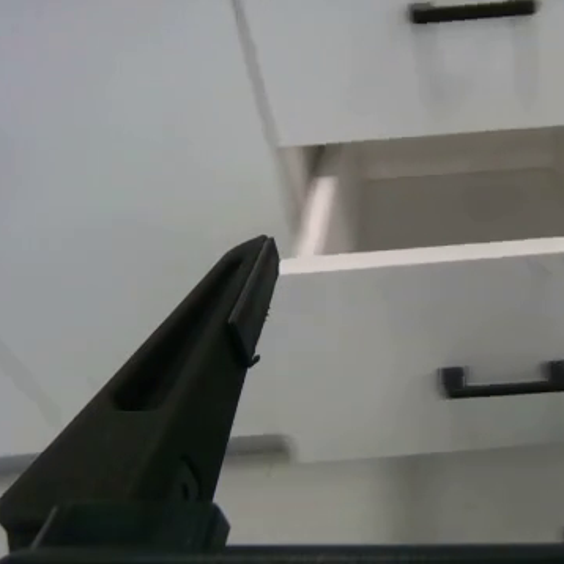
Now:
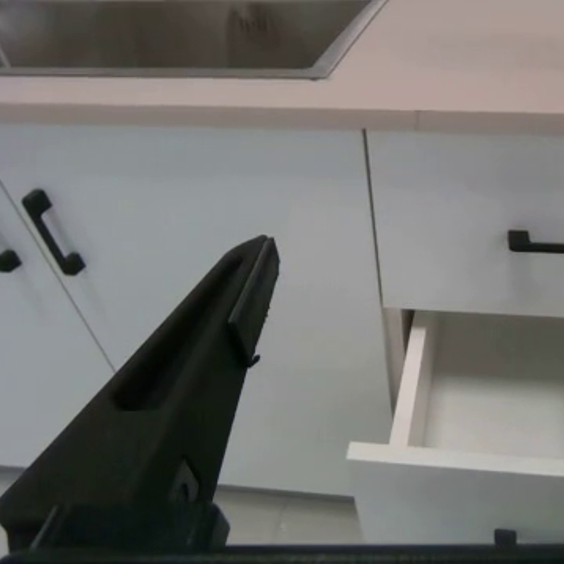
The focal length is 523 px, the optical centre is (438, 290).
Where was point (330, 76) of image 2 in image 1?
out of view
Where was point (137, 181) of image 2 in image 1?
out of view
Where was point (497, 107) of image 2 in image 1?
out of view
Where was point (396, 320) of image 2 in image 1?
[296, 167]
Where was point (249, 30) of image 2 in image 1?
out of view
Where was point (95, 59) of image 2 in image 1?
out of view
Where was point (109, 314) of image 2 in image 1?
out of view
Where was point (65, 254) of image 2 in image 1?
out of view
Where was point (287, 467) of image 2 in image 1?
hidden
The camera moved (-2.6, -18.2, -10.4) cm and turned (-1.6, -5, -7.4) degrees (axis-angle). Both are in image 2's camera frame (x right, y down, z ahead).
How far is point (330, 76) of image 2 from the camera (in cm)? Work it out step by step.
Same point in image 1: out of view, so can't triangulate
Estimated depth ≈ 50.6 cm
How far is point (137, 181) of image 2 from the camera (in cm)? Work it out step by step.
Same point in image 1: out of view, so can't triangulate
Estimated depth ≈ 51.9 cm
